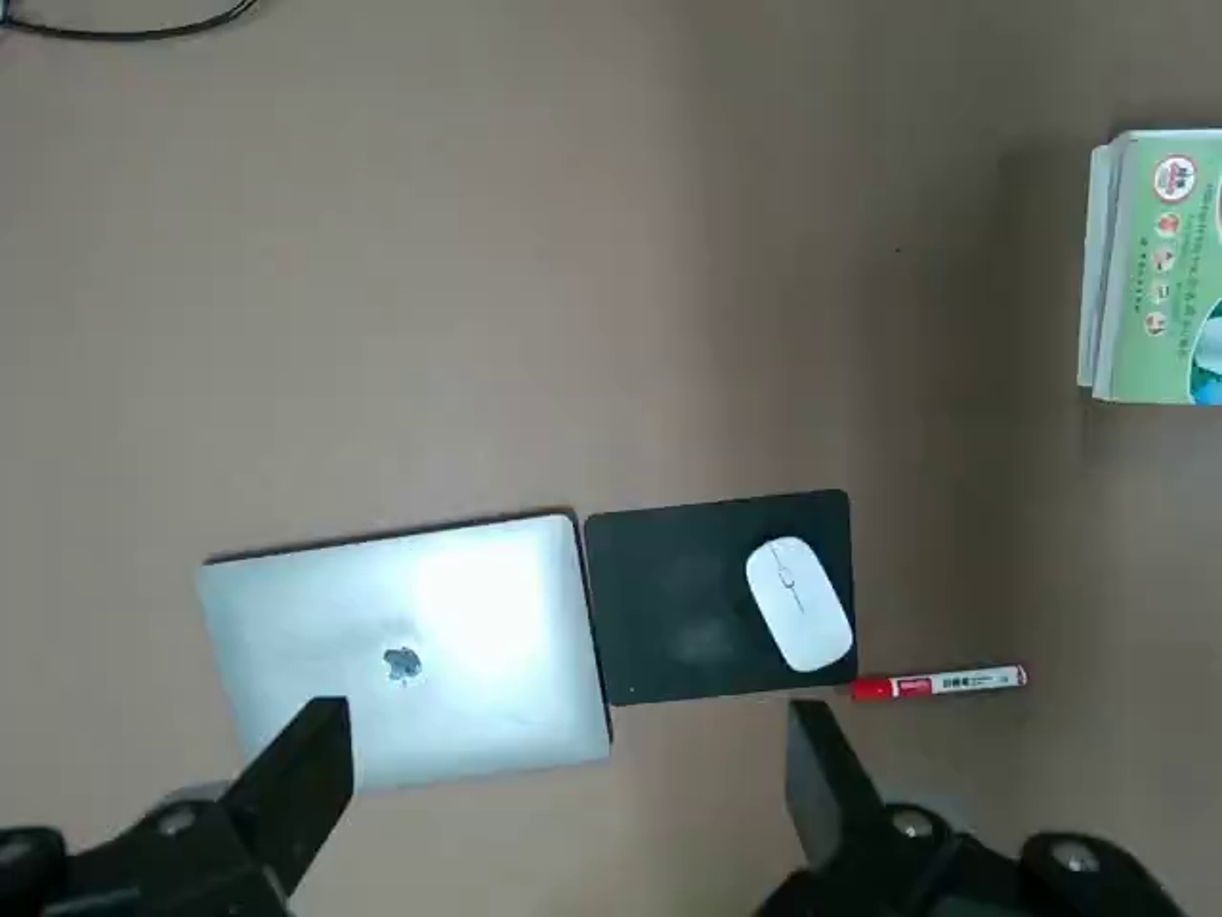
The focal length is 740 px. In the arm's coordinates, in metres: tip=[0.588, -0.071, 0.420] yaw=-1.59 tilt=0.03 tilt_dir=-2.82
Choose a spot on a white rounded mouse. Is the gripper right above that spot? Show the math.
White rounded mouse: pixel (799, 598)
Where the gripper would land: (606, 449)
Offset right in the image ≈ 0.146 m
Offset up in the image ≈ -0.114 m
Image right, in the arm's axes = (cos(yaw), sin(yaw)) = (cos(-1.59), sin(-1.59)) = (-0.019, -1.000)
Image up, in the arm's axes = (-sin(yaw), cos(yaw)) = (1.000, -0.019)
Move = offset right × image right + offset up × image up = 0.146 × (-0.019, -1.000) + (-0.114) × (1.000, -0.019) = (-0.117, -0.144) m
New position = tip + move = (0.588, -0.071) + (-0.117, -0.144) = (0.471, -0.215) m
Length of the move = √((-0.117)² + (-0.144)²) = 0.186 m
Lined up (within 0.02 m)? 0.186 ≥ 0.02, so no
